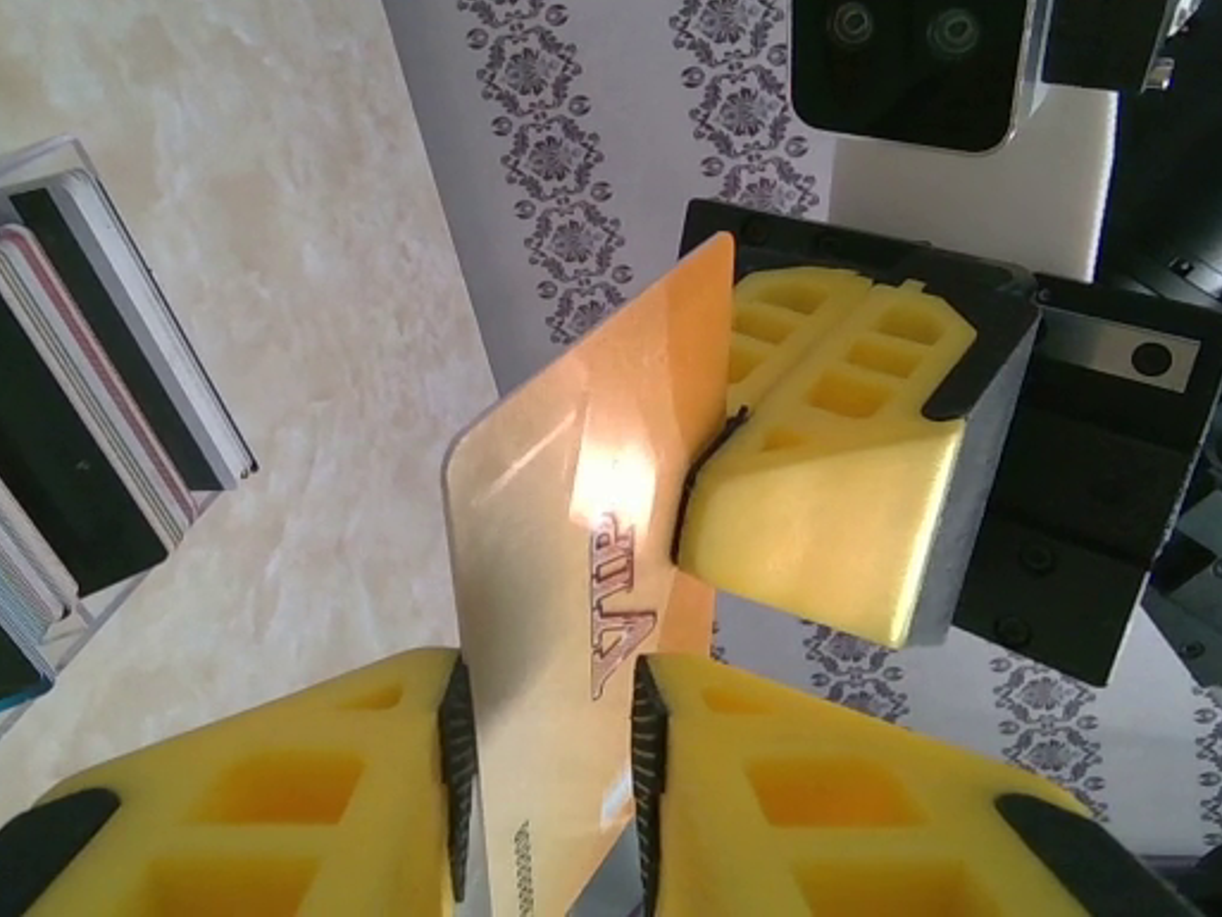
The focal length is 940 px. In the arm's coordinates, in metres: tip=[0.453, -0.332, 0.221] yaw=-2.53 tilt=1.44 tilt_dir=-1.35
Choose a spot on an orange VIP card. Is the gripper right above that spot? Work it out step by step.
Orange VIP card: pixel (577, 491)
Spot straight below the gripper: (523, 699)
Gap right in the image ≈ -0.010 m (measured parallel to the ground, though from here the point appears right of the landing spot)
Gap up in the image ≈ 0.018 m
Image right, in the arm's axes = (cos(yaw), sin(yaw)) = (cos(-2.53), sin(-2.53)) = (-0.819, -0.574)
Image up, in the arm's axes = (-sin(yaw), cos(yaw)) = (0.574, -0.819)
Move = gap right × image right + gap up × image up = -0.010 × (-0.819, -0.574) + 0.018 × (0.574, -0.819) = (0.019, -0.009) m
New position = tip + move = (0.453, -0.332) + (0.019, -0.009) = (0.472, -0.341) m
Length of the move = √(0.019² + (-0.009)²) = 0.021 m
Lined up (within 0.02 m)? 0.021 ≥ 0.02, so no
